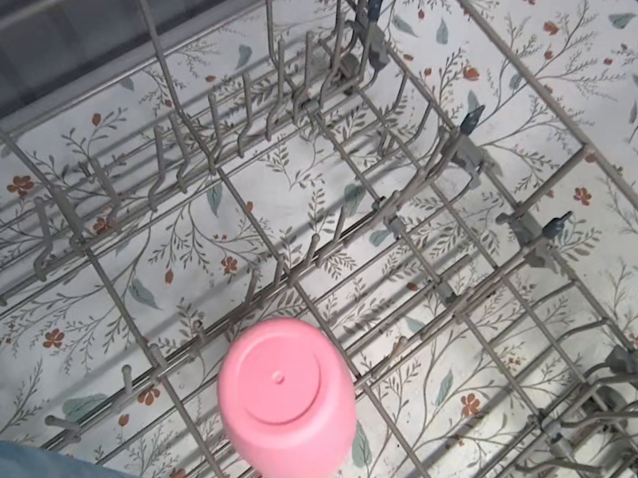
**Give a pixel on a racked pink cup, and its distance along the optical axis in cm.**
<284, 403>, 21.9 cm

**Say how far the spot at <110, 411> is from the spot at <592, 76>.**
about 51.6 cm

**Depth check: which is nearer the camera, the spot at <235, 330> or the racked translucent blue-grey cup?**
I can't spot any racked translucent blue-grey cup.

